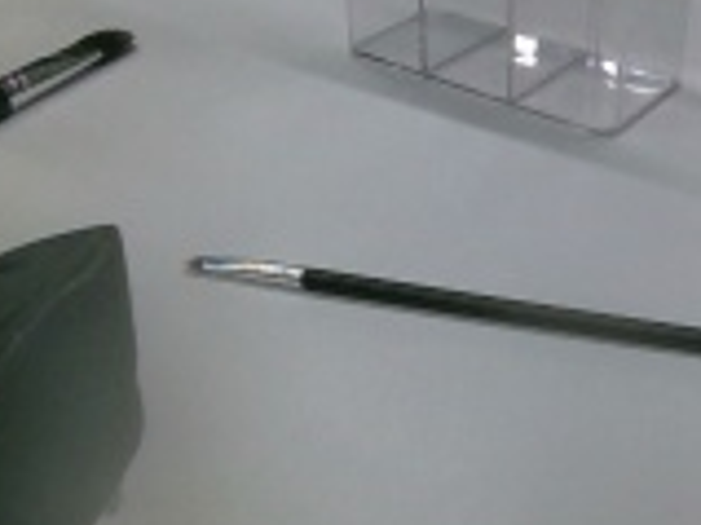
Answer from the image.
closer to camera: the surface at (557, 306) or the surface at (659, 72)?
the surface at (557, 306)

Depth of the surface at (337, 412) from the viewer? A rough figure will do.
about 233 millimeters

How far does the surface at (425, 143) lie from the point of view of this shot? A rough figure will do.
about 331 millimeters

